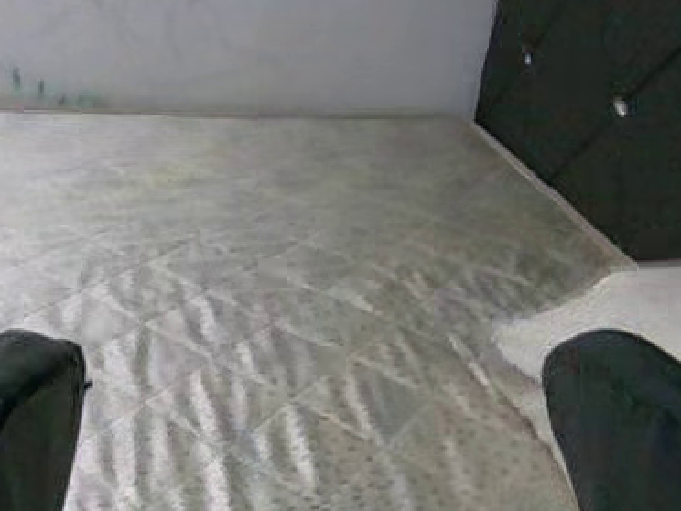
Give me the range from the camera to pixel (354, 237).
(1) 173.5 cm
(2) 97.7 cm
(2)
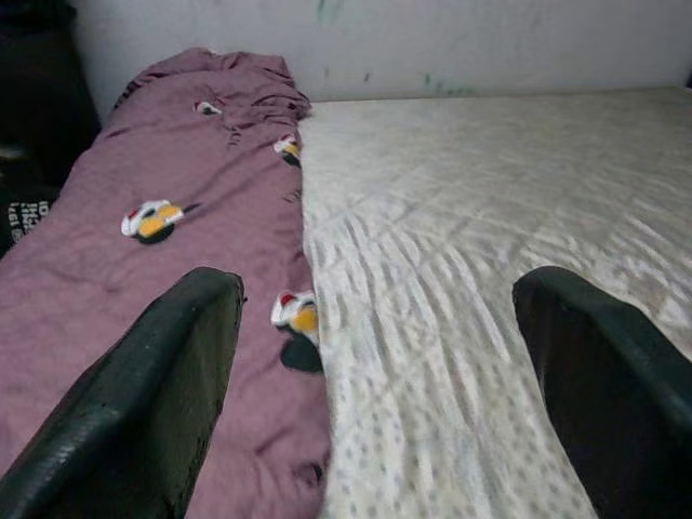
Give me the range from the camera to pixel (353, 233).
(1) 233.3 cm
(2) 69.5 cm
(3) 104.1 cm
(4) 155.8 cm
(2)
